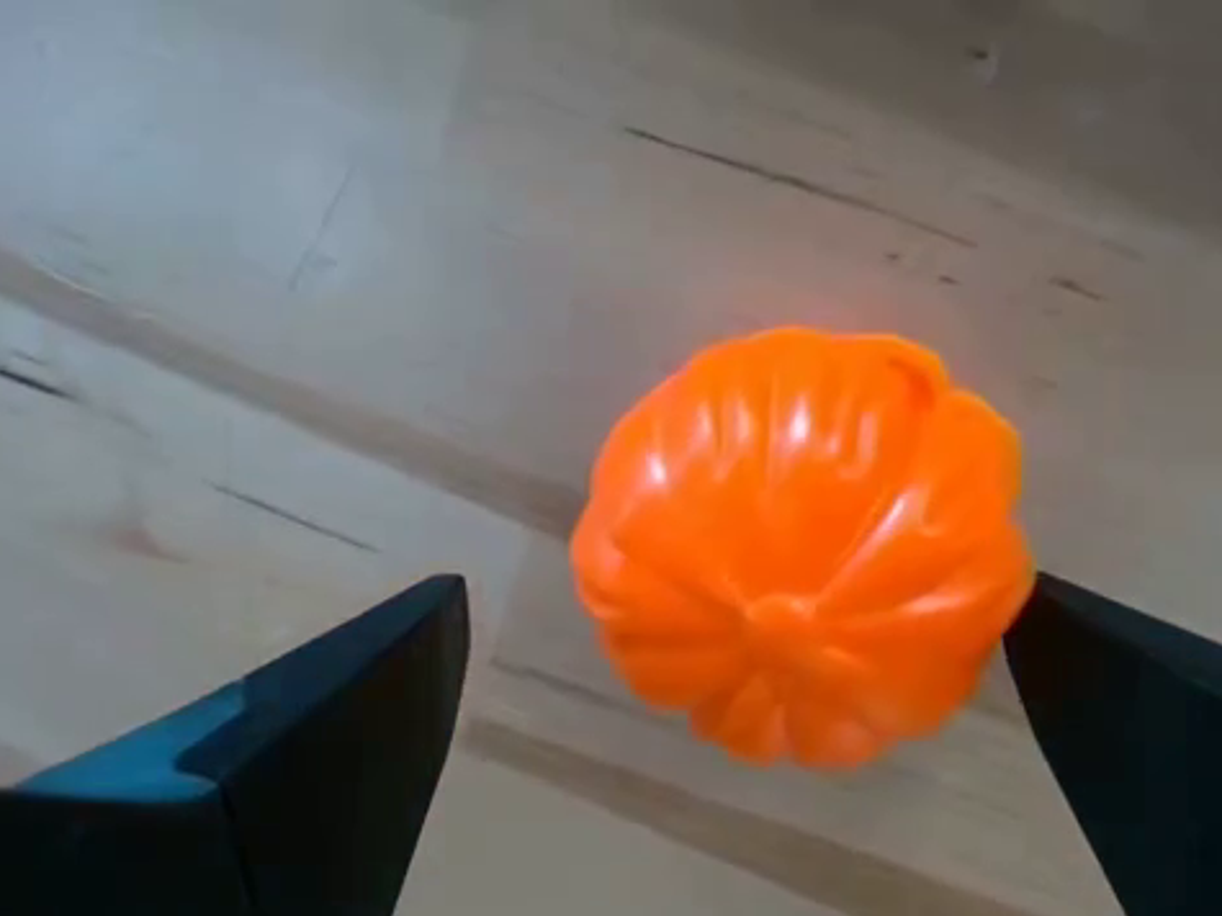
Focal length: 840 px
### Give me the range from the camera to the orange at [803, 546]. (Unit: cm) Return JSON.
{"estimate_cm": 8.7}

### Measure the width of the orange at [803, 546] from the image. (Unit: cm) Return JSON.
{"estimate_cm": 4.9}

